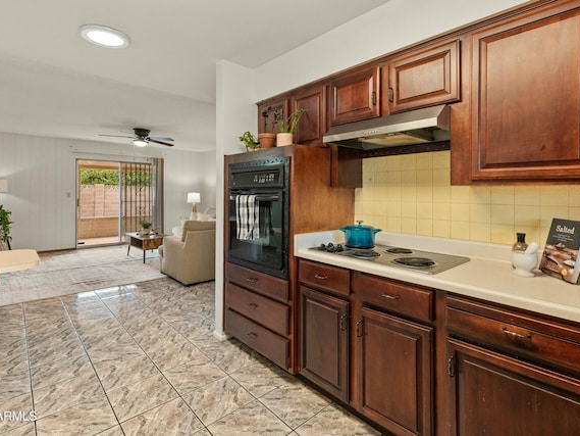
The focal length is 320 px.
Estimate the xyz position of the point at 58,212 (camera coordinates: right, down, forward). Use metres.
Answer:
(-4.89, -0.11, 6.82)

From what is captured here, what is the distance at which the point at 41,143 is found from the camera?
6.56m

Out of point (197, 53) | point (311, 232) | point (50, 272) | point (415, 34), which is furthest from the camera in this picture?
point (50, 272)

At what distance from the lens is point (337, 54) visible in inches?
85.7

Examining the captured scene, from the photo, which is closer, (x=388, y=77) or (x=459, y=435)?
(x=459, y=435)

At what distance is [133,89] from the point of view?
3658 mm

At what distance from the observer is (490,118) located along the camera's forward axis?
1553 mm

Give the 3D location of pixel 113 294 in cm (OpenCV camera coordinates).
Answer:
(-219, 95, 402)

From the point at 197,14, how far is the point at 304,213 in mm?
1431

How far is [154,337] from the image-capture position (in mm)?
2834

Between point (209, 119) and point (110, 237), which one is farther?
point (110, 237)

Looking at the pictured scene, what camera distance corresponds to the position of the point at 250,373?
2.29 meters

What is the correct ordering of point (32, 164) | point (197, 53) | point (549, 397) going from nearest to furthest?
point (549, 397)
point (197, 53)
point (32, 164)

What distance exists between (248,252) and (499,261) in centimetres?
162

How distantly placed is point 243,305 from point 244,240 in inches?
20.3

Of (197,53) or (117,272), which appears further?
(117,272)

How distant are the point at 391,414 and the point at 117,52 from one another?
314 centimetres

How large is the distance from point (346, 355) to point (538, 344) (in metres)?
0.93

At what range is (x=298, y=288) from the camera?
6.91 feet

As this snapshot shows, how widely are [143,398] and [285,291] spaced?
3.56 feet

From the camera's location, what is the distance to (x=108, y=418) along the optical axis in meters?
1.81

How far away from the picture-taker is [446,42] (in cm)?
169

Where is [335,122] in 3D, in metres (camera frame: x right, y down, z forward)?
(0.31, -0.65, 2.21)
